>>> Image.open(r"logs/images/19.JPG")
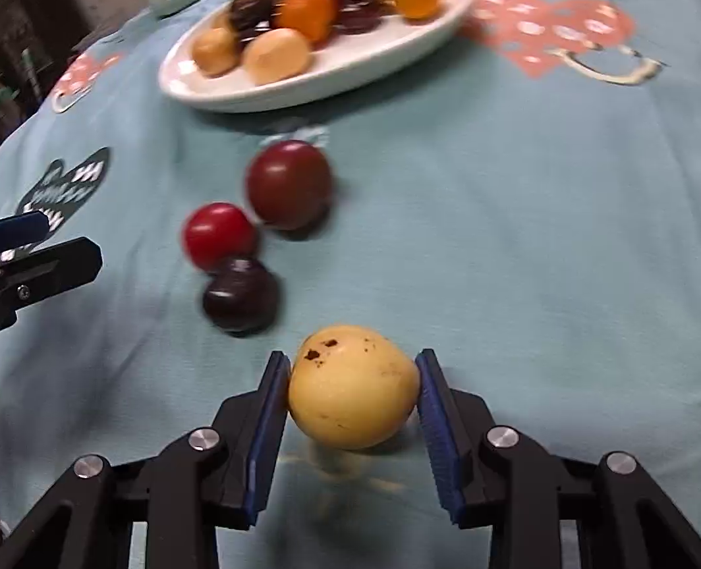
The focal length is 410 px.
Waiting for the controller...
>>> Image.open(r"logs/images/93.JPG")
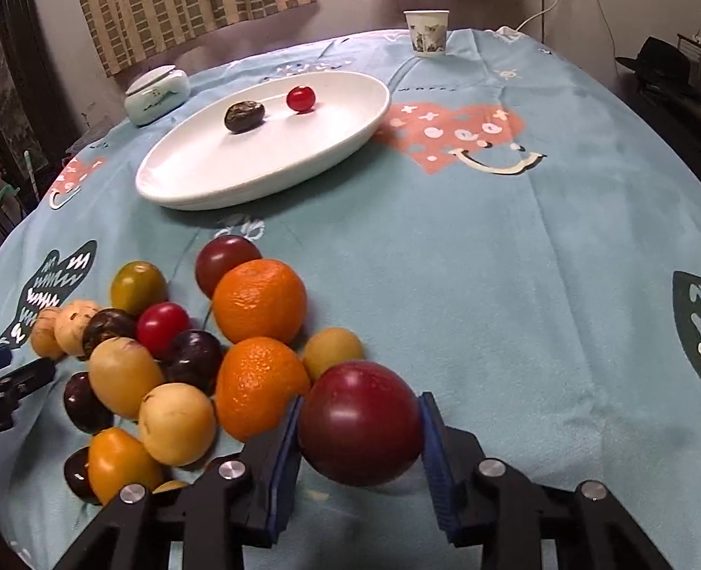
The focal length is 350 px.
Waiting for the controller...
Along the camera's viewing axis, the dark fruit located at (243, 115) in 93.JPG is 33.5 centimeters out.
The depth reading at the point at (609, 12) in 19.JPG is 21.4 centimeters.
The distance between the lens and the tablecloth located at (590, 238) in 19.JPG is 14.0 centimeters.
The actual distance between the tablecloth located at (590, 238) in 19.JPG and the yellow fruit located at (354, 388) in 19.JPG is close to 11.2 centimeters.
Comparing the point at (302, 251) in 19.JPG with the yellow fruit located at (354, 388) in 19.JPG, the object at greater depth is the point at (302, 251) in 19.JPG.
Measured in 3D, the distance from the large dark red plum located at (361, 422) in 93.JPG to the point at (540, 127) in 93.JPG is 31.8 centimeters.
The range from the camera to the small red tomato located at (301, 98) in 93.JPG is 33.4 centimeters.
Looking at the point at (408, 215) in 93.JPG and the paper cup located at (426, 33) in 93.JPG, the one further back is the paper cup located at (426, 33) in 93.JPG.
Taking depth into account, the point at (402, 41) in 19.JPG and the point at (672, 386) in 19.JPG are 20.1 centimeters apart.
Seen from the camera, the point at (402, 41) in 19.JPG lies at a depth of 18.5 centimeters.
